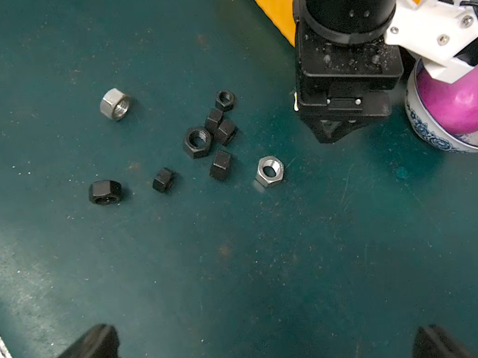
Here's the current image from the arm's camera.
If someone meant to list the small silver nut near [115, 101] and the pink ball from right to left but mistakenly went left to right, which would they name first, the small silver nut near [115, 101] or the pink ball? -> the small silver nut
If the pink ball were moved slightly rightward in the frame, would it get farther from the black nut near [106, 191] in the image? -> yes
